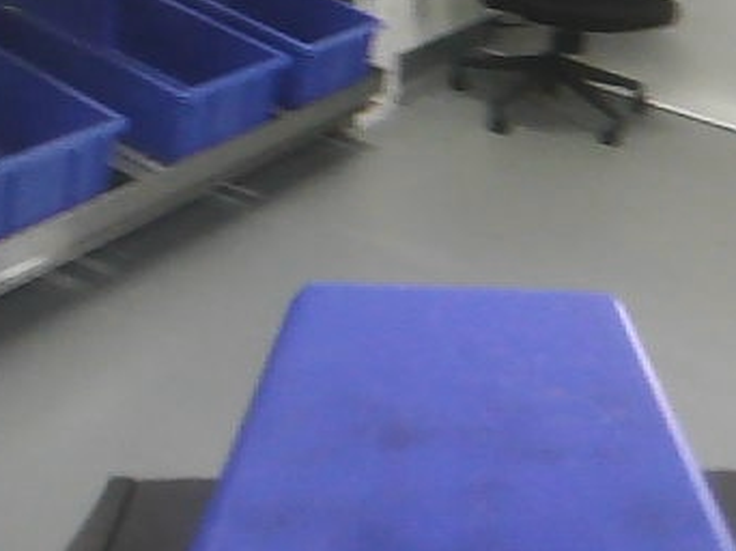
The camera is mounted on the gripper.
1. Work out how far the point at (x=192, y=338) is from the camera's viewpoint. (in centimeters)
192.1 cm
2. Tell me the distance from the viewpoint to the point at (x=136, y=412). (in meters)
1.726 m
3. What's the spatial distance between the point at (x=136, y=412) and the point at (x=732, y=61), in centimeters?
200.2 cm
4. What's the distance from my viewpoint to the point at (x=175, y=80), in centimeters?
221.9 cm
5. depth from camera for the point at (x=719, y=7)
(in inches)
113.7 in
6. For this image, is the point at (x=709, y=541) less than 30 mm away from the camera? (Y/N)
N
